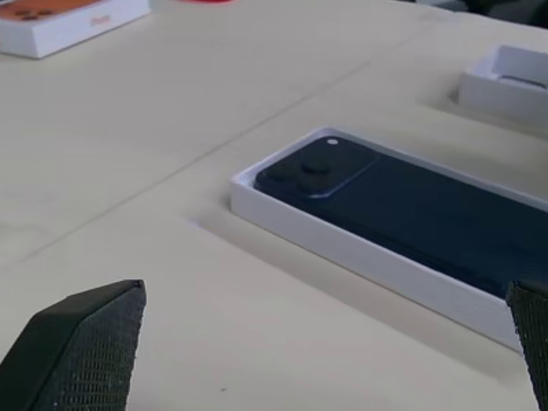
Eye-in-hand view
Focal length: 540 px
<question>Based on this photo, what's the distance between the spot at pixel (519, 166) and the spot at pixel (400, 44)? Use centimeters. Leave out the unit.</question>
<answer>25.2</answer>
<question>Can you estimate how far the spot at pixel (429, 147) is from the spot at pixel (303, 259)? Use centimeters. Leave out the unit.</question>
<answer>15.3</answer>
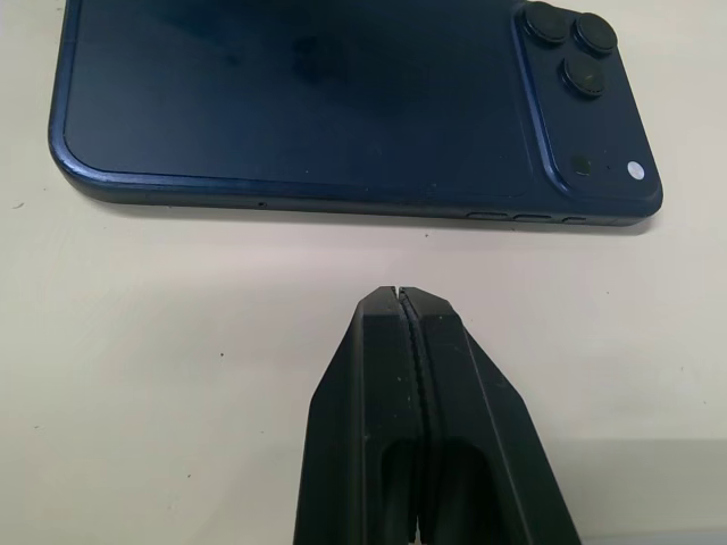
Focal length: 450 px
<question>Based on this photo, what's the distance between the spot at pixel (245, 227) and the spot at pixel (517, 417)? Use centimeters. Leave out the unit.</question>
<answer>7.8</answer>
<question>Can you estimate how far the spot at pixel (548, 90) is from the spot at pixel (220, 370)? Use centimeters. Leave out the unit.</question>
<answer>13.5</answer>
